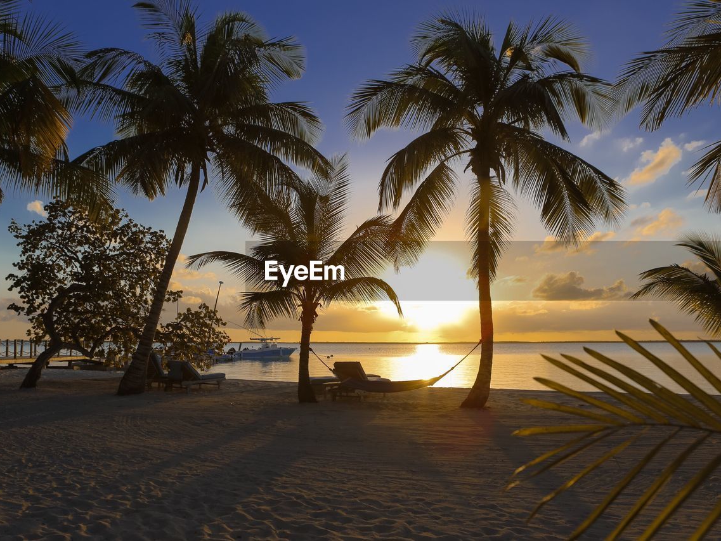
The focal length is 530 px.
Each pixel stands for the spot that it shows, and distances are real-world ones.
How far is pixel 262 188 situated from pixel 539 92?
630cm

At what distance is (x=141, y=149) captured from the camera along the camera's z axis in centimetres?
1154

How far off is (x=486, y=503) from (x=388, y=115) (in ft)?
28.2

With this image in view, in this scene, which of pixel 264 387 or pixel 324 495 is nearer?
pixel 324 495

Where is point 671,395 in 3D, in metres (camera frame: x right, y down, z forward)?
(0.74, 0.30, 1.26)

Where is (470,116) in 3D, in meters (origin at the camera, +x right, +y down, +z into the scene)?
(2.24, -3.13, 10.82)

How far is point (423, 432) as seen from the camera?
813cm

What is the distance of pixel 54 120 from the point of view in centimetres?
819

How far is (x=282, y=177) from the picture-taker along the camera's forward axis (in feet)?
39.8

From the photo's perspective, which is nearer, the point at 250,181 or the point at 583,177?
the point at 583,177

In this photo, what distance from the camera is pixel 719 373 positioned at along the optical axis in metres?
28.8

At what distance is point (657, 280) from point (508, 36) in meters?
7.06

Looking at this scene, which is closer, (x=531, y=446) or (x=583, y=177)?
(x=531, y=446)

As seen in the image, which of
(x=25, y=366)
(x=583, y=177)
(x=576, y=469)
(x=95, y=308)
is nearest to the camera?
(x=576, y=469)

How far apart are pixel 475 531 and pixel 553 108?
7.78 m

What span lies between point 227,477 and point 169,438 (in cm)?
245

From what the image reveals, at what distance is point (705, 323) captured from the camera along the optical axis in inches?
512

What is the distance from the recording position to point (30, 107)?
25.9 feet

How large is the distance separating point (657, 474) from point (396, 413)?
5407 millimetres

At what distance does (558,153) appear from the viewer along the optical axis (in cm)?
1013

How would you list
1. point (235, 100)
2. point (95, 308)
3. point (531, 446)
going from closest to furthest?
1. point (531, 446)
2. point (235, 100)
3. point (95, 308)

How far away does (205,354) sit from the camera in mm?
16154

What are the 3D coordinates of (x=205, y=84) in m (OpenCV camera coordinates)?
(-3.39, -4.09, 11.75)
